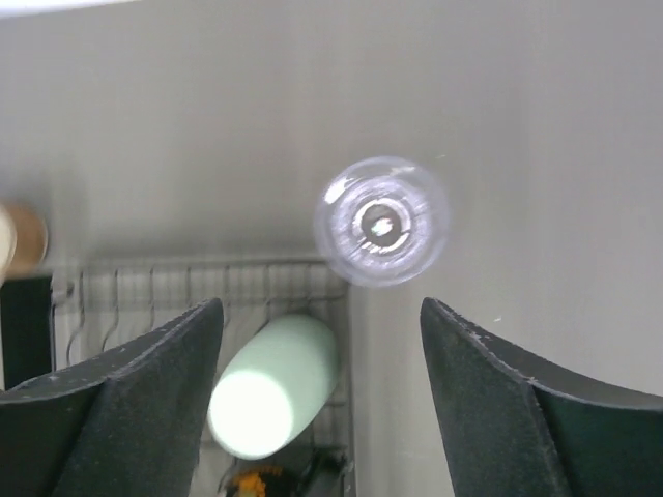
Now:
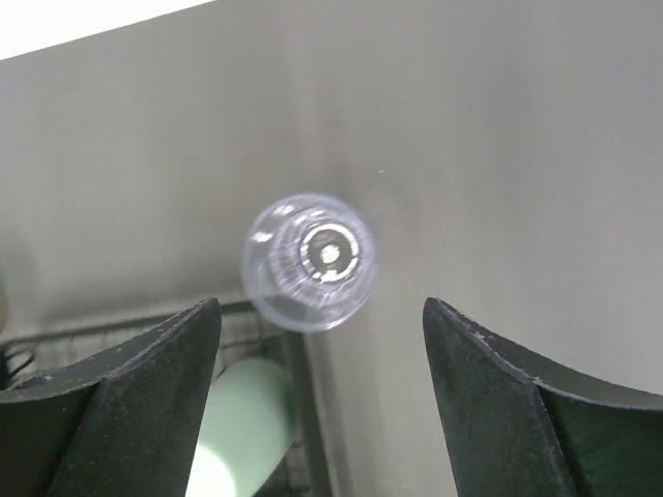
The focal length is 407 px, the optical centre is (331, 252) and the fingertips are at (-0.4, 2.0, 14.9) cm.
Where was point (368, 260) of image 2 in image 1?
[420, 235]
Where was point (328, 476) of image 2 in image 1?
[353, 439]
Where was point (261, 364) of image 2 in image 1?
[305, 322]
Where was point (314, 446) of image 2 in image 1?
[350, 406]
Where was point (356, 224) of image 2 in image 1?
[417, 200]
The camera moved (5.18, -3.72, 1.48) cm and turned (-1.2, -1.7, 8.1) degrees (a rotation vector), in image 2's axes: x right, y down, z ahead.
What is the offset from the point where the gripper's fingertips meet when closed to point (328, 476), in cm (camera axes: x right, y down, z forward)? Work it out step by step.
In image 1: (353, 439)
Lens distortion: small
With the camera's turn undone = (353, 439) rotated by (1.2, 1.7, -8.1) degrees = (390, 424)
Parallax in x = 390 - 328 = 62 px
Pixels from centre = 390 - 331 = 59 px
Depth = (focal length * move right - pixels from centre * move ahead) / parallax = (407 * 5.18 - 59 * 1.48) / 62 = (2108.26 - 87.32) / 62 = 2020.94 / 62 = 32.6 cm
Right of the camera ≈ -0.2 cm
Down from the camera ≈ 18.2 cm
From the fingertips = (right, down, depth) - fingertips = (-0.2, 18.2, 32.6) - (-0.4, 2.0, 14.9) = (0.2, 16.2, 17.7) cm
If I closed now, would that point be between the fingertips? no
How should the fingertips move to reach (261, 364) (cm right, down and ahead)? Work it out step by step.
In image 1: (305, 322)
Lens distortion: small
With the camera's turn undone = (305, 322) rotated by (1.2, 1.7, -8.1) degrees = (327, 315)
Parallax in x = 327 - 261 = 66 px
Pixels from centre = 327 - 331 = -4 px
Depth = (focal length * move right - pixels from centre * move ahead) / parallax = (407 * 5.18 - (-4) * 1.48) / 66 = (2108.26 - (-5.92)) / 66 = 2114.18 / 66 = 32.0 cm
Right of the camera = (x - centre x) * depth / focal length = (261 - 331) * 32.0 / 407 = -5.5 cm
Down from the camera = (y - centre y) * depth / focal length = (364 - 252) * 32.0 / 407 = 8.8 cm
From the fingertips = (right, down, depth) - fingertips = (-5.5, 8.8, 32.0) - (-0.4, 2.0, 14.9) = (-5.1, 6.8, 17.1) cm
If I closed now, would that point be between the fingertips? no
